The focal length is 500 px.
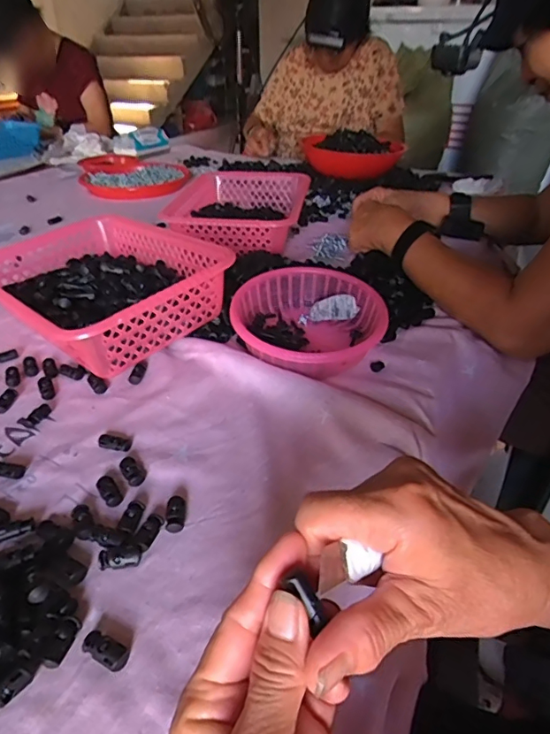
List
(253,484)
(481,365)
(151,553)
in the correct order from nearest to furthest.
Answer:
(151,553), (253,484), (481,365)

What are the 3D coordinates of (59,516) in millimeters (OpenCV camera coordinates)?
(-163, 113, 377)

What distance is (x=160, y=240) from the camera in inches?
24.62

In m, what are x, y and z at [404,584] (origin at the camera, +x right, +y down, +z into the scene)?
(0.056, 0.095, 0.217)

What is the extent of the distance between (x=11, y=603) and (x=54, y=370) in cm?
27.6

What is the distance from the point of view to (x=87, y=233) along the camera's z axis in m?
0.687

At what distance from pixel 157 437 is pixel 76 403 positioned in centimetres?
10.1

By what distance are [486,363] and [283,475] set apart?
1.002ft

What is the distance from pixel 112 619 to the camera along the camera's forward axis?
0.315 meters

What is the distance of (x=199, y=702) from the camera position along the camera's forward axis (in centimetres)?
19.9

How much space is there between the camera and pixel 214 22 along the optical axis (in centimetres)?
217.7

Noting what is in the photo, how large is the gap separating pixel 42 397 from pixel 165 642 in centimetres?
28.5

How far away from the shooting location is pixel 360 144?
3.293ft

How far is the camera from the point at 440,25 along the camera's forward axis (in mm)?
1734

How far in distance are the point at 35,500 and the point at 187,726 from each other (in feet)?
0.815

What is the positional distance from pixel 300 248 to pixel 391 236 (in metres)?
0.188

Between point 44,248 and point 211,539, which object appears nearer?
point 211,539

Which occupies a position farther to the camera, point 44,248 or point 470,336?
point 44,248

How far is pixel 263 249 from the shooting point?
747 millimetres

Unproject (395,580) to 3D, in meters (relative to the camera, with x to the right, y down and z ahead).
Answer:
(0.053, 0.094, 0.220)

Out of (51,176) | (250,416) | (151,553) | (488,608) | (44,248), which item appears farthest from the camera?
(51,176)

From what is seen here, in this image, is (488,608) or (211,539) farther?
(211,539)

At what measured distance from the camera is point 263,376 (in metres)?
0.504
